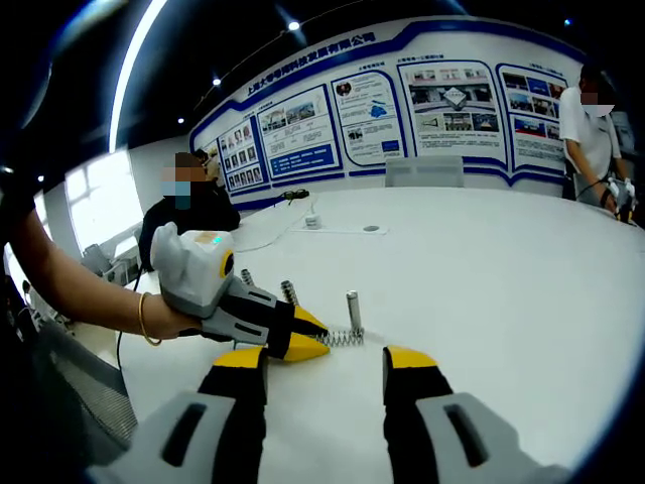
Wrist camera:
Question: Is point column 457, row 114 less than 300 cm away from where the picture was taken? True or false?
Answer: True

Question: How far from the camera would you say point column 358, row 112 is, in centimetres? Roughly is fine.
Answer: It's roughly 190 cm from the lens.

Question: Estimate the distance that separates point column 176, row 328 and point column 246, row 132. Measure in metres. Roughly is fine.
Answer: About 3.42 m, straight-line.

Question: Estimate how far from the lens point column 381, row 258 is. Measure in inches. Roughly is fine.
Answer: Roughly 15 in from the viewpoint.

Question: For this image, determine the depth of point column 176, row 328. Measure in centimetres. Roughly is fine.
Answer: Point column 176, row 328 sits about 16 cm away.

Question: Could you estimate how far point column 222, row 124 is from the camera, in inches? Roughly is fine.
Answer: Maybe 116 in.

